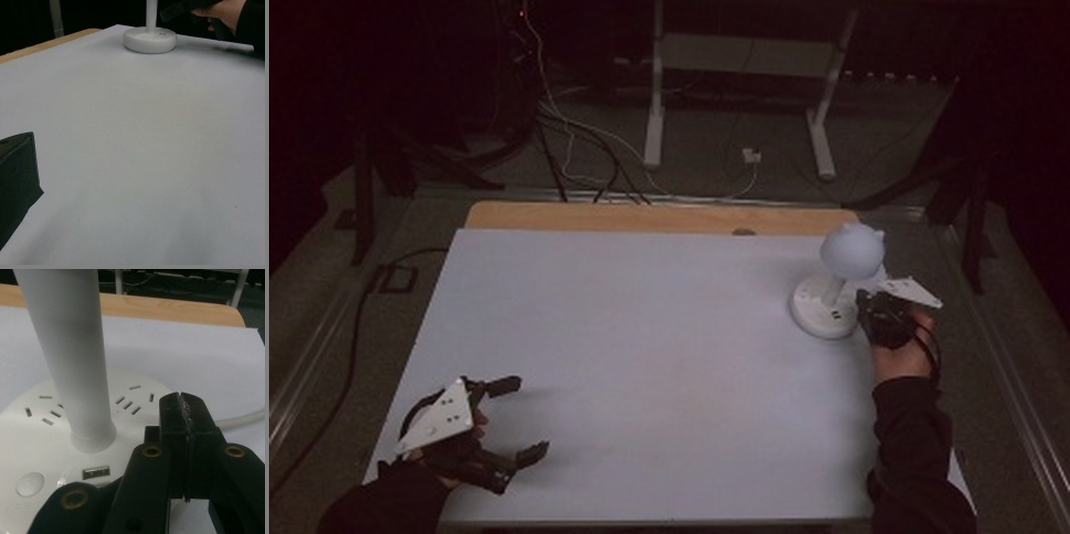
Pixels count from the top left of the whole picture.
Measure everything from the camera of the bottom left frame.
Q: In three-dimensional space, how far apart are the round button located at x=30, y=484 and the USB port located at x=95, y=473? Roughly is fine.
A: 3 cm or so.
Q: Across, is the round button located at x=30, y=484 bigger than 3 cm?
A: no
